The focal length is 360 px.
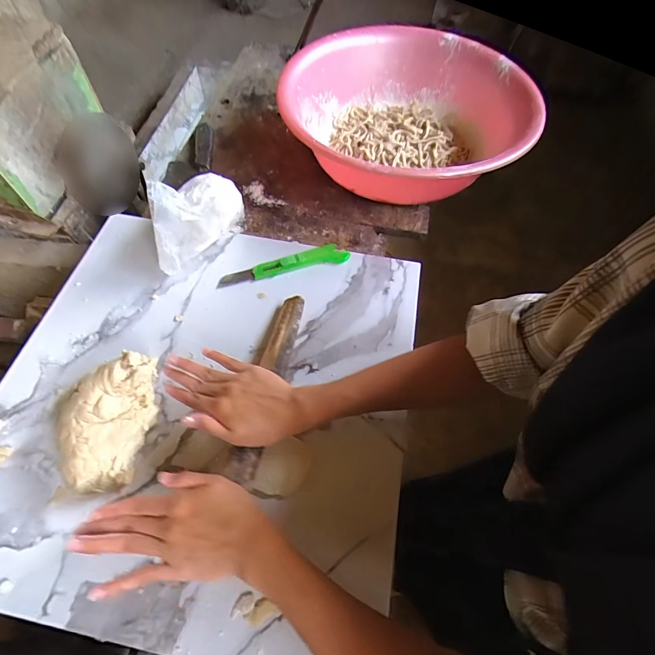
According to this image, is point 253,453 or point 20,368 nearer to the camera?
point 253,453

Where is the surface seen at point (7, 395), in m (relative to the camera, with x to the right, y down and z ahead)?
(-0.387, 0.083, 0.434)

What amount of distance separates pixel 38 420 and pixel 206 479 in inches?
9.54

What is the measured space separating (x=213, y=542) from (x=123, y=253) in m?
0.428

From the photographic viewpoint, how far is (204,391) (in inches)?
15.42

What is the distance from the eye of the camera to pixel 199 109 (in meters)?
2.086

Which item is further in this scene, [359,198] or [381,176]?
[359,198]

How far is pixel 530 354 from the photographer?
303 mm

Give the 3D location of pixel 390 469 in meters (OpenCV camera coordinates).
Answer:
(0.071, 0.160, 0.405)

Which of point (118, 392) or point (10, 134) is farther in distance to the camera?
point (10, 134)

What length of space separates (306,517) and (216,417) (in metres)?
0.143

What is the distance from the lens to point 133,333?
479mm

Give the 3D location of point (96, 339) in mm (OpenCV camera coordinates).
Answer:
(-304, 16, 472)

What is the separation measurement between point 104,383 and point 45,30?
0.827m

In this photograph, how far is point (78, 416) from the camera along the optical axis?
36.7cm

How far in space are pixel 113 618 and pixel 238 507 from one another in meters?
0.166

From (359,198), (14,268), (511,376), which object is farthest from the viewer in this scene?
(14,268)

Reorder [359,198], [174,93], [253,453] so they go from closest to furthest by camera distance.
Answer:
[253,453] → [359,198] → [174,93]

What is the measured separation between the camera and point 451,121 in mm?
710

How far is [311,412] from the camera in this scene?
36.5 cm

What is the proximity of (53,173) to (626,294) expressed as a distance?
103.8 cm

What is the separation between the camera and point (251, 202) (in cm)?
61.3

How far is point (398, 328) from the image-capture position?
488 mm
